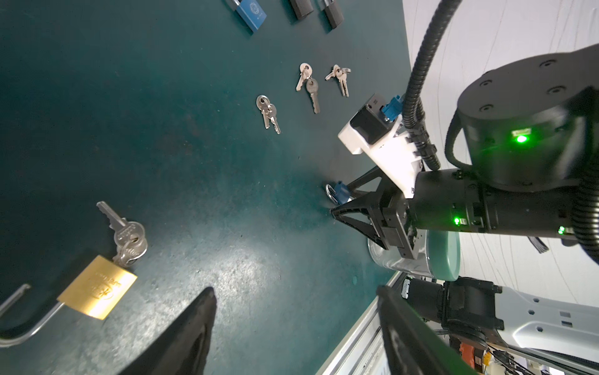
The brass padlock located at <97, 288> is how far from the camera?
Answer: about 4.6 inches
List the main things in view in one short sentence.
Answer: In view are several padlocks, small bunches of keys, a dark tabletop, a black and white robot arm with a gripper, and a greenish clear container.
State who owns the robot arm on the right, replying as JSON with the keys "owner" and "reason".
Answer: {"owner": null, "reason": "The photo doesn't show who owns the robot arm."}
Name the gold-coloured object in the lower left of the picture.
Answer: It is a padlock with its shackle open.
Operator question: is the brass padlock located at <97, 288> to the gripper's left in this view? Answer yes or no.
Answer: yes
